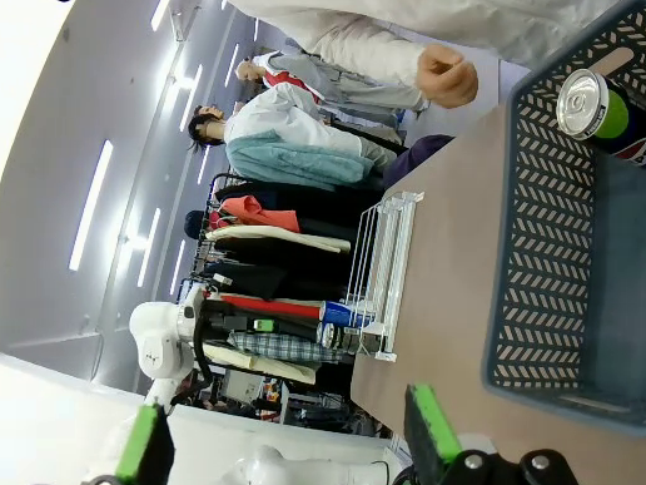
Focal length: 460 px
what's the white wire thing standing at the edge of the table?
it's a small wire rack with cans at one end.

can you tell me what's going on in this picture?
it's a sideways view of a table with a plastic basket and a white wire rack on it, with robot arms, clothes on a rack and a few people around.

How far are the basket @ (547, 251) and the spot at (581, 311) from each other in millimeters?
~84 mm

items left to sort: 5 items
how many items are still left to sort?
5 items

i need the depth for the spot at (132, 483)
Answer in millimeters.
~93 mm

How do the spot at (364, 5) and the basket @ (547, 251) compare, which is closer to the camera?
The basket @ (547, 251)

